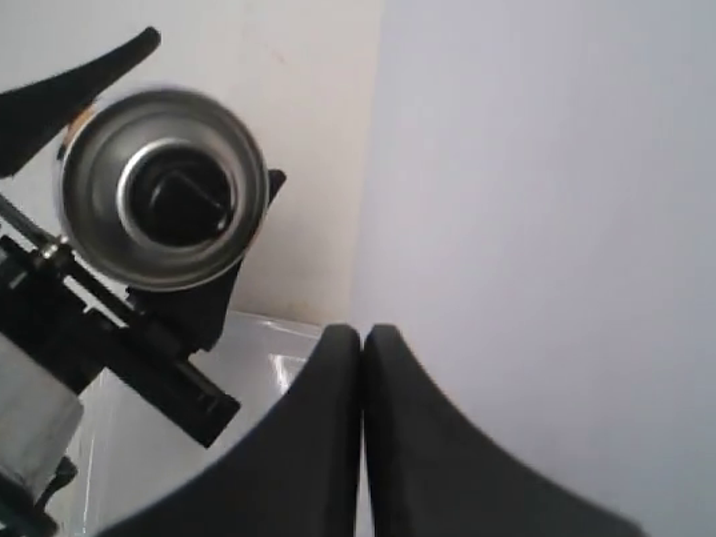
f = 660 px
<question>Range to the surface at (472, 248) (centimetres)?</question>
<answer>It's about 27.3 cm away.</answer>
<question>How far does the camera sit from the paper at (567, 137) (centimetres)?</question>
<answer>The depth is 24.9 cm.</answer>
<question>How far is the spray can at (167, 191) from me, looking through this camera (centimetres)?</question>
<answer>Approximately 20.1 cm.</answer>
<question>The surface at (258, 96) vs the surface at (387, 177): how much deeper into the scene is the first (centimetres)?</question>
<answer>Estimated 6.5 cm.</answer>
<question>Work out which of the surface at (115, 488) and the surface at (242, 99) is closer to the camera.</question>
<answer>The surface at (242, 99), it seems.</answer>
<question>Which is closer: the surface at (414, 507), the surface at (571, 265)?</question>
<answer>That would be the surface at (414, 507).</answer>
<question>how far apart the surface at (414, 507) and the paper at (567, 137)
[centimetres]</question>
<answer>~21.3 cm</answer>
